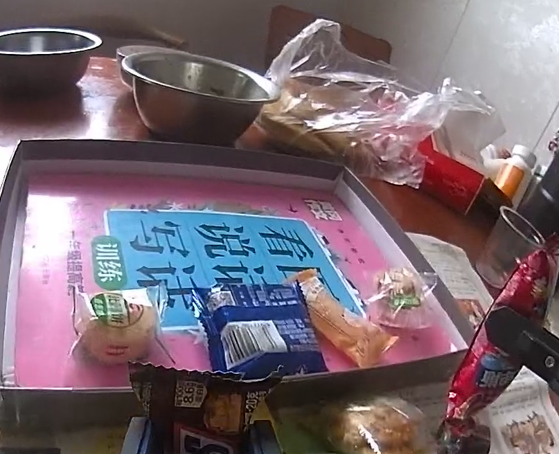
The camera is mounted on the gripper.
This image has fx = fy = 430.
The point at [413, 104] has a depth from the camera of 42.8 cm.
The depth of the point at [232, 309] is 21.8 cm.
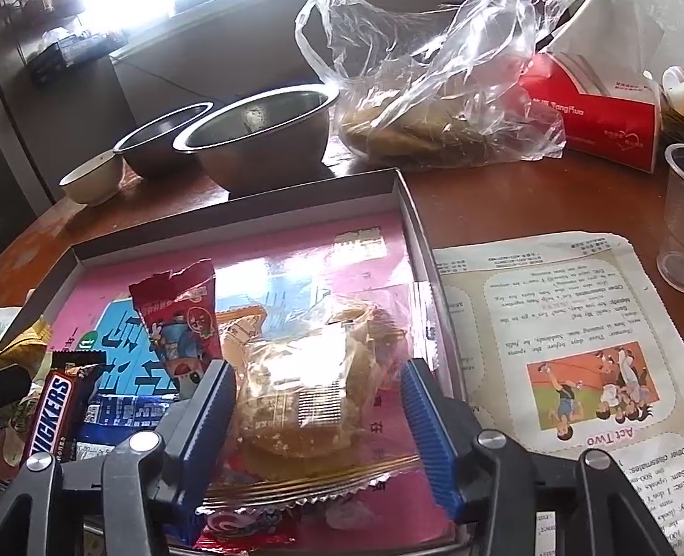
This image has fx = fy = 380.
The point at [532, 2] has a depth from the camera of 18.4 cm.
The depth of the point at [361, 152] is 34.6 cm.
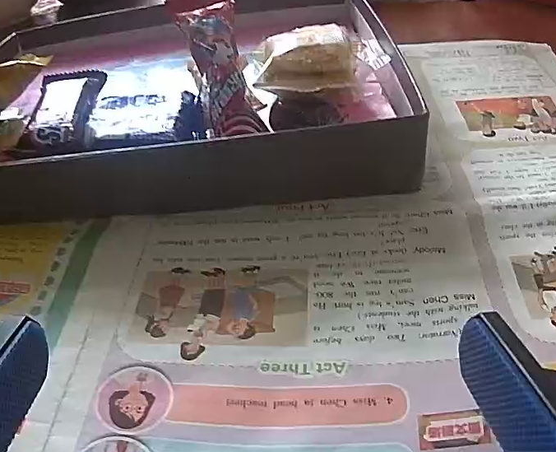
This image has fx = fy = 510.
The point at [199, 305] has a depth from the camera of 19.4 cm.
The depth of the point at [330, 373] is 16.6 cm.
